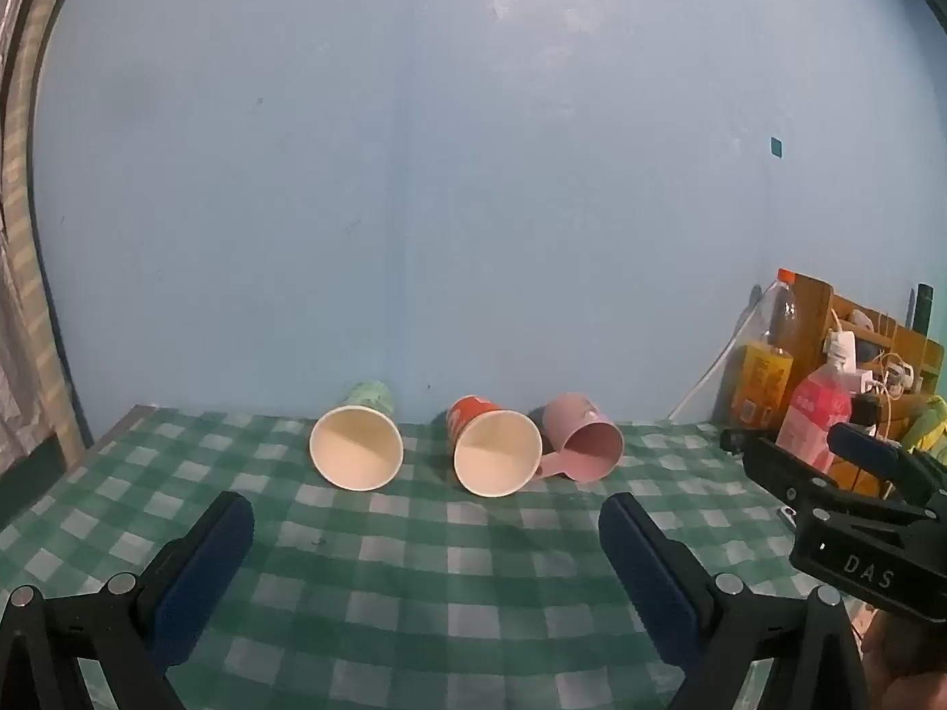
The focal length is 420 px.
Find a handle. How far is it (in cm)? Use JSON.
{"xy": [554, 465], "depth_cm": 41.8}
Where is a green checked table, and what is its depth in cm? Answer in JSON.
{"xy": [400, 588], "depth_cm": 28.0}
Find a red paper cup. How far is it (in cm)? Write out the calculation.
Position in the image: (495, 448)
Edges: (494, 403), (494, 497)
Size in pixels = 497 - 403 = 94 px
Actual size ≈ 9.4 cm
Distance = focal length · actual size / size in pixels = 420 · 9.4 / 94 = 42.0 cm
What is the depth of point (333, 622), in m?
0.242
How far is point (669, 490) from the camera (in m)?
0.402
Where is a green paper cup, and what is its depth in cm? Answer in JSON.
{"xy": [359, 441], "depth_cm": 41.0}
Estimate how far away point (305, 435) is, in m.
0.474
